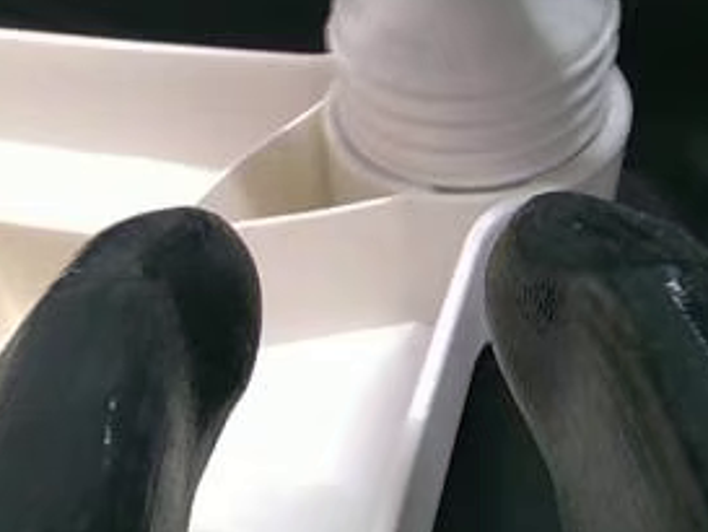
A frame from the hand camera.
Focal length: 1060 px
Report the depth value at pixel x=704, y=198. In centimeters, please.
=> 23.0 cm
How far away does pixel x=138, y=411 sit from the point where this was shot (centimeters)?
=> 6.6 cm
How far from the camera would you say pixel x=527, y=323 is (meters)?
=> 0.089 m
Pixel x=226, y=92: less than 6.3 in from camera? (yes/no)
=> no
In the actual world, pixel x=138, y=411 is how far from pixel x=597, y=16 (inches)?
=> 4.7 in
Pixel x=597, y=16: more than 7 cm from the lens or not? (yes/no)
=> yes
